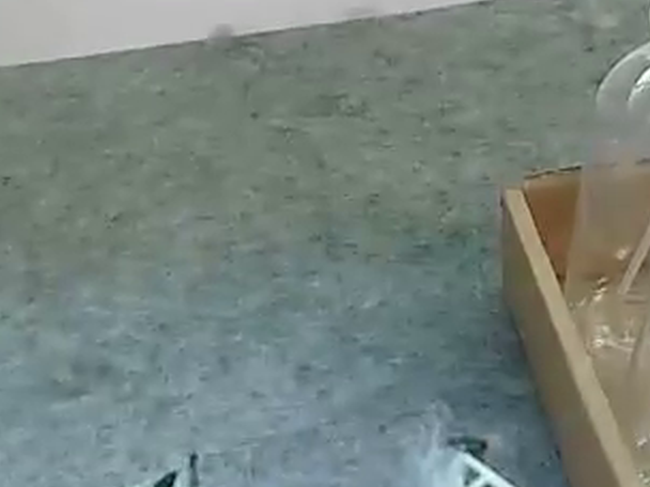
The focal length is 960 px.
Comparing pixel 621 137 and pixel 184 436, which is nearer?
pixel 621 137

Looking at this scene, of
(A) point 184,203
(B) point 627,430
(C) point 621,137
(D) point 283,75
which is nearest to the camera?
(C) point 621,137

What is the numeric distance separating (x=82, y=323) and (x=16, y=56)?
0.615ft

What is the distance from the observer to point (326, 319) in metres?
0.321

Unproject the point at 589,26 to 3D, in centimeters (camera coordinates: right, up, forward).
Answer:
(11.0, 9.0, 43.5)

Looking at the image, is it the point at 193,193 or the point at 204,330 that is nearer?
the point at 204,330

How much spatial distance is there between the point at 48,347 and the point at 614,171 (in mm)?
186

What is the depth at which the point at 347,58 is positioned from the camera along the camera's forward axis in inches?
17.26

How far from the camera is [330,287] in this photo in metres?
0.332

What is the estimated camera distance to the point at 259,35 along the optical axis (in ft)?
1.508

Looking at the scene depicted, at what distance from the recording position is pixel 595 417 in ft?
0.768

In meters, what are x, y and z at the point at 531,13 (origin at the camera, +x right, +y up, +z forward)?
(0.089, 0.099, 0.449)

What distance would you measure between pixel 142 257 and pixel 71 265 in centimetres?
2.7

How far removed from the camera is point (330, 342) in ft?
1.025

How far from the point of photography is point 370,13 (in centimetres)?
46.2

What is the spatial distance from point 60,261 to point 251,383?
0.098 meters

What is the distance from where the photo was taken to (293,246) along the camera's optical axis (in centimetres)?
34.9

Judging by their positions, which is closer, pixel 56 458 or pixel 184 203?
pixel 56 458

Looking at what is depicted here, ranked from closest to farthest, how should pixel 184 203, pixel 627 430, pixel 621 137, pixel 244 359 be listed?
pixel 621 137 → pixel 627 430 → pixel 244 359 → pixel 184 203

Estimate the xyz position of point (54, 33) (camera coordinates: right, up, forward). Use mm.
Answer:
(-126, 98, 455)

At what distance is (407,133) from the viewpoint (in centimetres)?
39.3

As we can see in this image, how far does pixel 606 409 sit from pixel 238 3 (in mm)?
285

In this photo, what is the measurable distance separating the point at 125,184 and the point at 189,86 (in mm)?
69
